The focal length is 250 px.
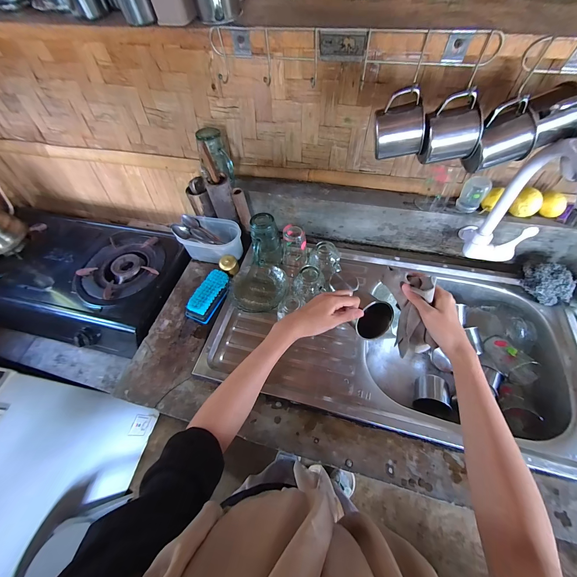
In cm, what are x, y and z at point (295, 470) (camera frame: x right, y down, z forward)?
(1.3, 33.7, 46.8)

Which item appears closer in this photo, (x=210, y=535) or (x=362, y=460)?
(x=210, y=535)

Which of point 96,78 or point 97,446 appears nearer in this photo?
point 96,78

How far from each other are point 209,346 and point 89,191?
776mm

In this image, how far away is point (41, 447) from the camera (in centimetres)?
75.8

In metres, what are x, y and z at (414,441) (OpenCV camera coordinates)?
(0.221, 0.269, 0.442)

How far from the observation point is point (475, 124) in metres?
0.33

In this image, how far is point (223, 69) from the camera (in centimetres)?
54.0

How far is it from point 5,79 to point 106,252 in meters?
0.50

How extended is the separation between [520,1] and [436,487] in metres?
0.69

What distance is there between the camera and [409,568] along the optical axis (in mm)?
220

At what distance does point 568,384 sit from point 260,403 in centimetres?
59.5

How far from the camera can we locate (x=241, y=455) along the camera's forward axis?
123.3 centimetres

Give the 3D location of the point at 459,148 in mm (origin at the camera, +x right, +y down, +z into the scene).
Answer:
(238, -195, 352)

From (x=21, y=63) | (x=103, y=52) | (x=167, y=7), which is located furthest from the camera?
(x=21, y=63)

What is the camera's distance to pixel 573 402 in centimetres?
46.4

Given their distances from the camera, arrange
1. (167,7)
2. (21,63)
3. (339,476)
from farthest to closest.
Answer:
(339,476) → (21,63) → (167,7)

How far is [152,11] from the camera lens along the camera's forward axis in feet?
1.15

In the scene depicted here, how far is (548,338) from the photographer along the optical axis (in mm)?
542

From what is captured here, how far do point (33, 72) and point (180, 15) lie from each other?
596mm

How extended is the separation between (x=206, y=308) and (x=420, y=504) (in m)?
1.23

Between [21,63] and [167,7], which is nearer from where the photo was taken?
[167,7]

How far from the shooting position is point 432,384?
0.55 m
